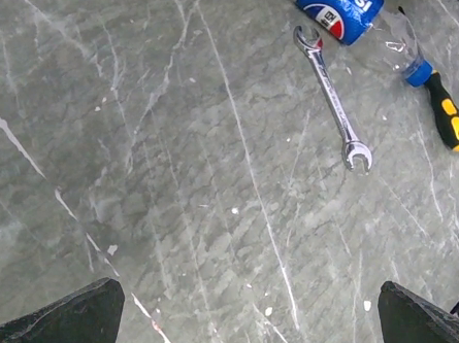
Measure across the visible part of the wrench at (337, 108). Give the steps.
Physical span ~ 14.6 cm
Endpoints: (308, 36), (358, 157)
Apparent span = sqrt((358 - 308)**2 + (157 - 36)**2) = 131 px
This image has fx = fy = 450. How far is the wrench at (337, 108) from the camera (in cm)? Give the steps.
Depth = focal length * physical span / apparent span = 450 * 14.6 / 131 = 50.2 cm
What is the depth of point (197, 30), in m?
0.433
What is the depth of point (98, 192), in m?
0.359
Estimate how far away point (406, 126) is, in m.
0.521
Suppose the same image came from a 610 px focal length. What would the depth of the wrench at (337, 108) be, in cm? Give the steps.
Depth = focal length * physical span / apparent span = 610 * 14.6 / 131 = 68.0 cm
